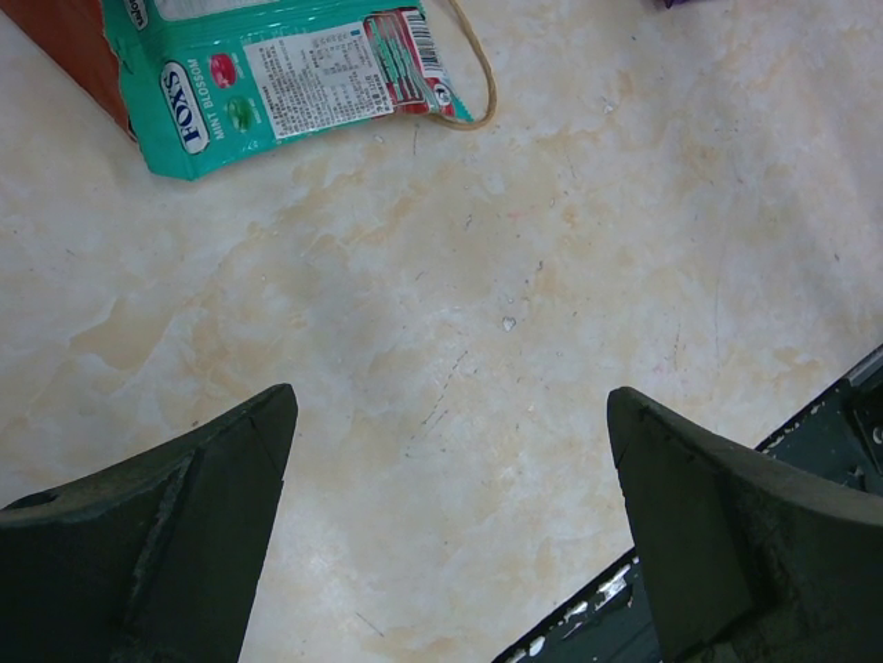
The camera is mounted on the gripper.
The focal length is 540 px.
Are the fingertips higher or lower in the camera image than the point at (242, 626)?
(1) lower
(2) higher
2
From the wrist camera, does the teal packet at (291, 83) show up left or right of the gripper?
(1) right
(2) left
2
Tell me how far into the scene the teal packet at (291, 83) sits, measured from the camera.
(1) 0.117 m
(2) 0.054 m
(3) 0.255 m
3
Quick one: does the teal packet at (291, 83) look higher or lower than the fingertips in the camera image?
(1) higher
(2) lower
1
